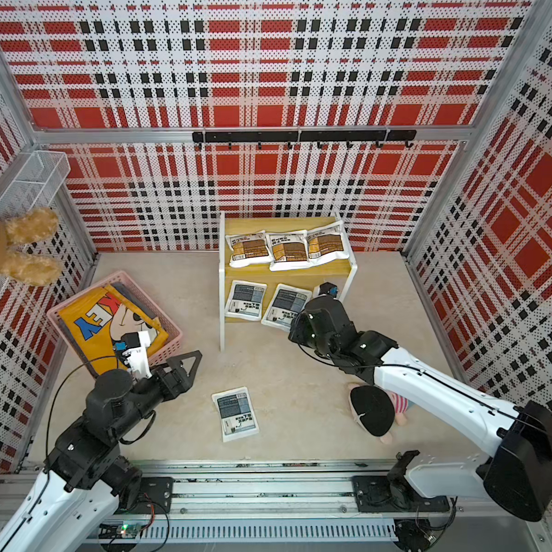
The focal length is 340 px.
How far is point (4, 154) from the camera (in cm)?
82.9
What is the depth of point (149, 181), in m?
1.059
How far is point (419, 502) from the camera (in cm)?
64.0
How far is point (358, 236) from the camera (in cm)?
124.7
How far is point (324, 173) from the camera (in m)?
1.047
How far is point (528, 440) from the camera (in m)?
0.461
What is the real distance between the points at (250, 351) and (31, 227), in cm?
62.1
